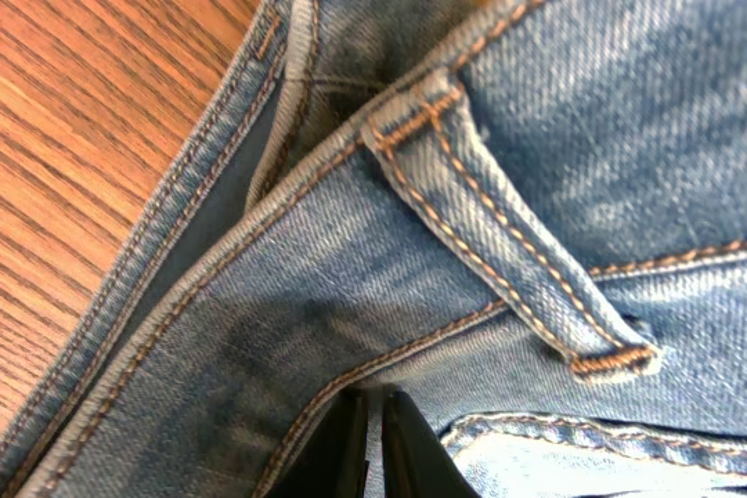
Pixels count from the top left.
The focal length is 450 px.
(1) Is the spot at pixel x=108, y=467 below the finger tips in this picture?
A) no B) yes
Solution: B
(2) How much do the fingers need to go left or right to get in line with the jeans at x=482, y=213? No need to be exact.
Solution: Right 2 centimeters
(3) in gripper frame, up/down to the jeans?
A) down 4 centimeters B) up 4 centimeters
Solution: B
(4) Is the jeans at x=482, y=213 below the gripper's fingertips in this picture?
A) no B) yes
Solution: A
